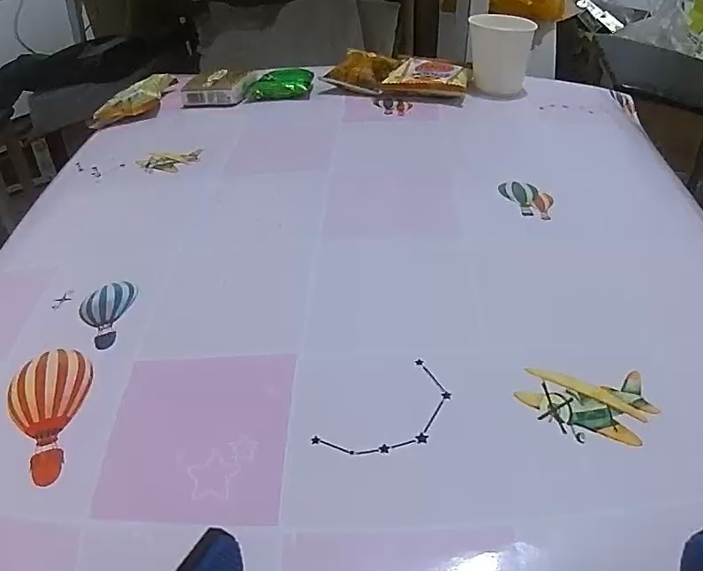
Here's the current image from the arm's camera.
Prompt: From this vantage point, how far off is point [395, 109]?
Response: The camera is 20.6 inches from point [395, 109].

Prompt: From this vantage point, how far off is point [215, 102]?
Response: The camera is 22.5 inches from point [215, 102].

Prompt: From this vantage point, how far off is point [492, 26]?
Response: The camera is 21.5 inches from point [492, 26].

